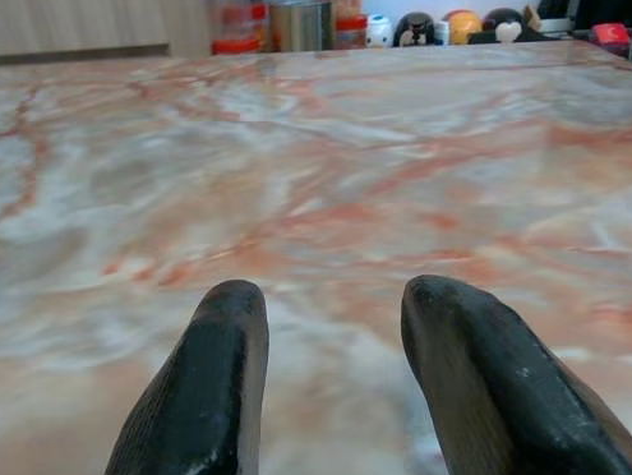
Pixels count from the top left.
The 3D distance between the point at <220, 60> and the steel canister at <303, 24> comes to 45.4cm.
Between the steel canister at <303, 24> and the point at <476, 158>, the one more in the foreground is the point at <476, 158>.
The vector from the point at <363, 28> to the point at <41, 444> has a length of 130.7cm.
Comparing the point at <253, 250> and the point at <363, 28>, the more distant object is the point at <363, 28>.
